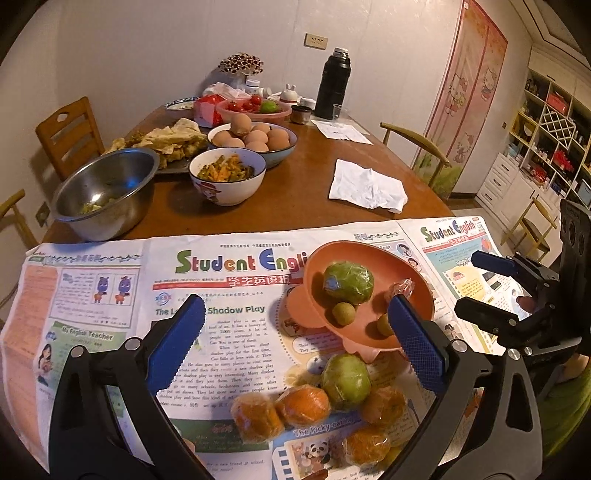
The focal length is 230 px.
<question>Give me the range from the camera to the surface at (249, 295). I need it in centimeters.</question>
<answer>In camera coordinates, the surface at (249, 295) has a depth of 22.8 cm.</answer>
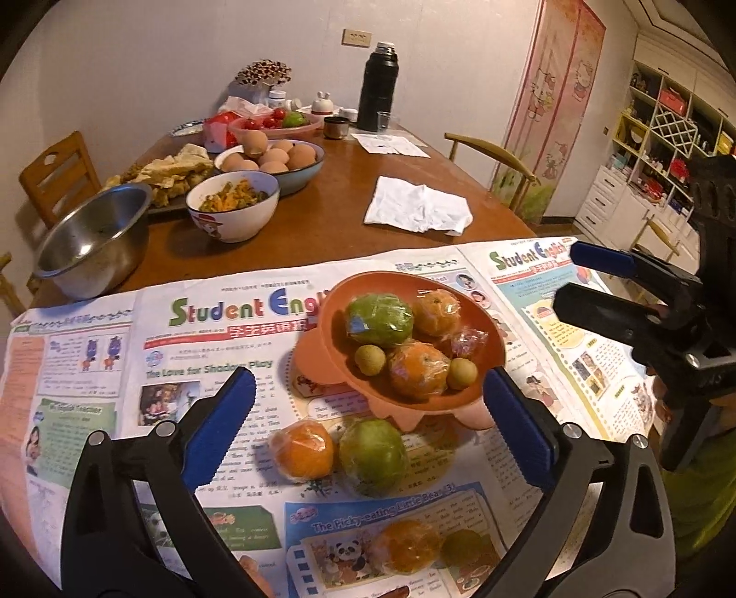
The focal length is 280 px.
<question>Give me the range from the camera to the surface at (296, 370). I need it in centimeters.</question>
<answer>In camera coordinates, the surface at (296, 370) has a depth of 20.8 cm.</answer>
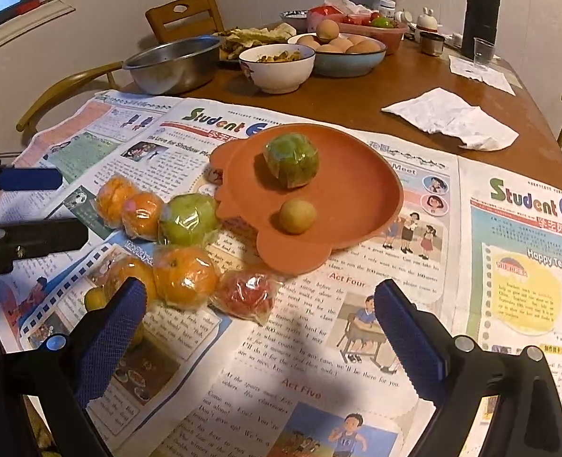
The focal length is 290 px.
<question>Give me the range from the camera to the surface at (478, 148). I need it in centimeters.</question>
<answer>In camera coordinates, the surface at (478, 148) has a depth of 28.4 cm.</answer>
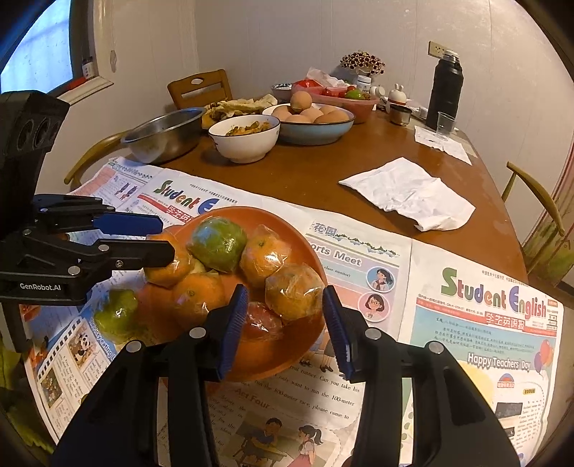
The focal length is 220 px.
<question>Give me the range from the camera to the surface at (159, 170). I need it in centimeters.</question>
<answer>In camera coordinates, the surface at (159, 170) has a depth of 32.7 cm.</answer>
